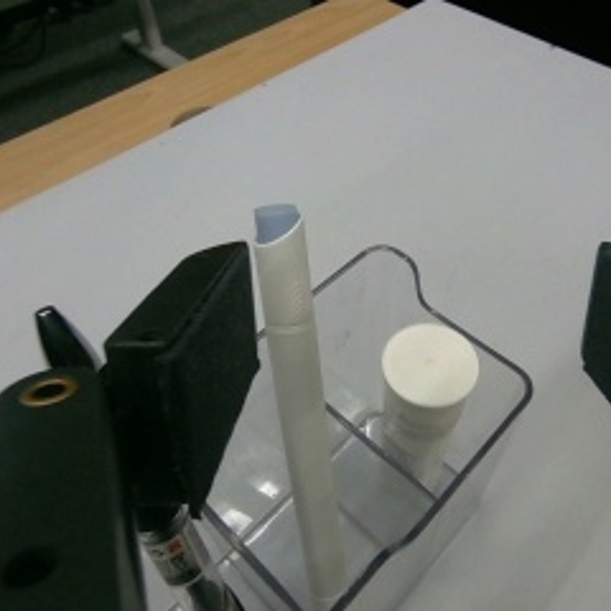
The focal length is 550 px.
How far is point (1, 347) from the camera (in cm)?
26.2
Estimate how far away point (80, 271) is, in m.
0.293
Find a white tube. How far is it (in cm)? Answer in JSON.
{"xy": [281, 235], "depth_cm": 12.8}
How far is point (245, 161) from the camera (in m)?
0.353
